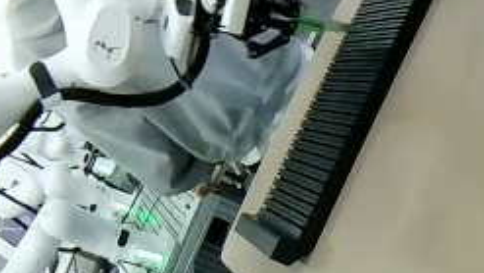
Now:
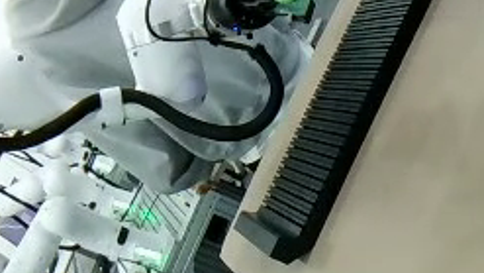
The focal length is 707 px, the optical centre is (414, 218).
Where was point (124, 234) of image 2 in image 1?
[125, 236]
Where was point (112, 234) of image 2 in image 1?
[112, 237]
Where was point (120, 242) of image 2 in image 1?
[121, 244]
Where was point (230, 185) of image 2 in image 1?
[230, 187]
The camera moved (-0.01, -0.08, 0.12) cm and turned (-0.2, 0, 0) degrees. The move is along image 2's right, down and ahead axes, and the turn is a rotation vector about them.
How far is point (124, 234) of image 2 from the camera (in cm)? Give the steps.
Match in image 1: (125, 236)
Lens distortion: too large to triangulate
Depth by eye ≈ 198.6 cm
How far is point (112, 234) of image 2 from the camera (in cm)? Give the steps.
Match in image 1: (112, 237)
Lens distortion: too large to triangulate
Depth by eye ≈ 196.4 cm
